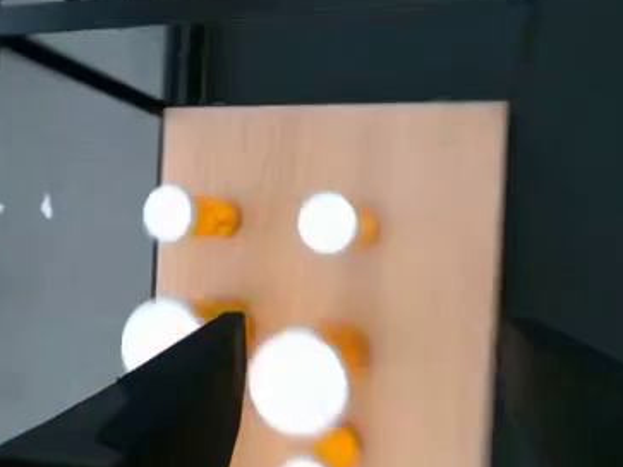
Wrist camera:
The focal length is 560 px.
1. how much up/down does the arm need to go, in the gripper frame, to face the white cap at <297, 368> straight on
7.1 cm down.
2. sideways move needed to align with the white cap at <297, 368>?
1.9 cm to the left.
3. how far in front of the tool tip is the white cap at <297, 368>, along the approach
About 10.6 cm.
